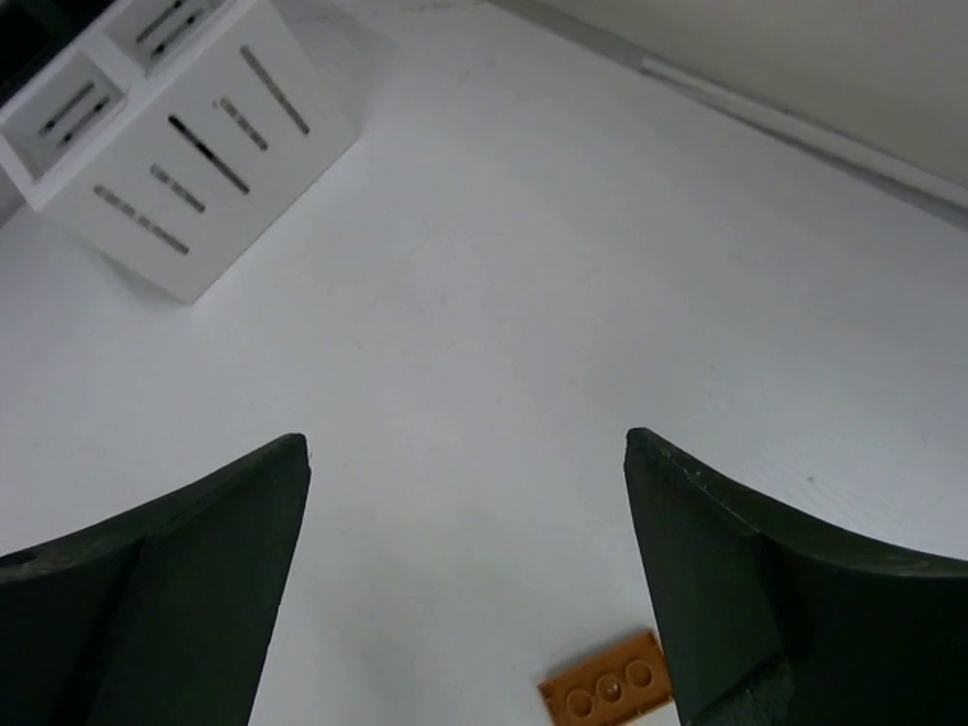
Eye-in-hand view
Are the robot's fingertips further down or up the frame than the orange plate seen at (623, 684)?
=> The robot's fingertips are further up in the frame.
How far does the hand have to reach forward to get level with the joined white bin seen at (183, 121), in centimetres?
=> About 27.4 cm, forward only.
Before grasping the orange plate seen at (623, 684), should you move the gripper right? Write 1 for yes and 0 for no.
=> 1
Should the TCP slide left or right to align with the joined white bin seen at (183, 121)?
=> For the joined white bin seen at (183, 121), it's left.
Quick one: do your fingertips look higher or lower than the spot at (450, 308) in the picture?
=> In the picture, the fingertips appear lower than the spot at (450, 308).
